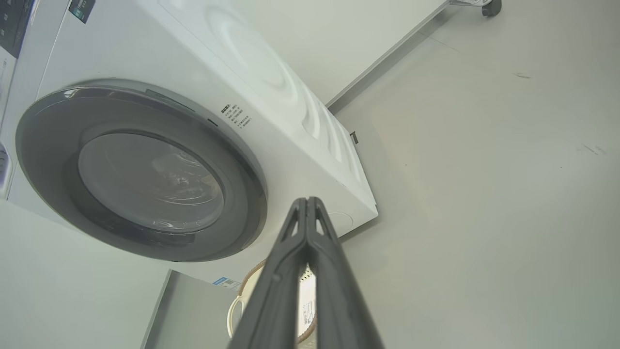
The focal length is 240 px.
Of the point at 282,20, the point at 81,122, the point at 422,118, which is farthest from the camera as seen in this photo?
the point at 282,20

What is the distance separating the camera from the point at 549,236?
0.383 metres

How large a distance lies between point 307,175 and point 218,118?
20.5 centimetres

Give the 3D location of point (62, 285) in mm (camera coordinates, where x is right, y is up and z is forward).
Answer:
(-1085, -474, 1011)

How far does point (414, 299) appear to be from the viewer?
18.82 inches

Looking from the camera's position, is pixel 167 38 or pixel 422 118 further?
pixel 422 118

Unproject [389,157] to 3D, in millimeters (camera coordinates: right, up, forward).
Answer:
(252, 59, 748)

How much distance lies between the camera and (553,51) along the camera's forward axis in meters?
0.550

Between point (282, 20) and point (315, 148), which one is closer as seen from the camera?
point (315, 148)

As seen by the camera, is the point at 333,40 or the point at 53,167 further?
the point at 333,40

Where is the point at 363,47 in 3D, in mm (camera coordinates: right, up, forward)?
(223, 528, 968)

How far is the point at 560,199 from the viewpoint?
1.302 ft

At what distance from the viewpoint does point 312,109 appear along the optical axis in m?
0.659

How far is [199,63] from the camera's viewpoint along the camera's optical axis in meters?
0.351

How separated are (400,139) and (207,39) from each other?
0.598 meters

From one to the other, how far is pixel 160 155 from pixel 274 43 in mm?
657

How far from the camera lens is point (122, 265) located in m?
1.250

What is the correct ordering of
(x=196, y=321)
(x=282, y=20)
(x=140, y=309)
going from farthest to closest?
(x=140, y=309), (x=196, y=321), (x=282, y=20)

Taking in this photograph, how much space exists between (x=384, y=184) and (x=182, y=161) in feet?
1.729

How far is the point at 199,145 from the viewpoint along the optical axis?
0.418 metres

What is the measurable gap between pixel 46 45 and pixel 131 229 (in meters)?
0.424

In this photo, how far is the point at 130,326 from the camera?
1.145m

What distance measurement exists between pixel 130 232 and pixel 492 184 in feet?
2.754
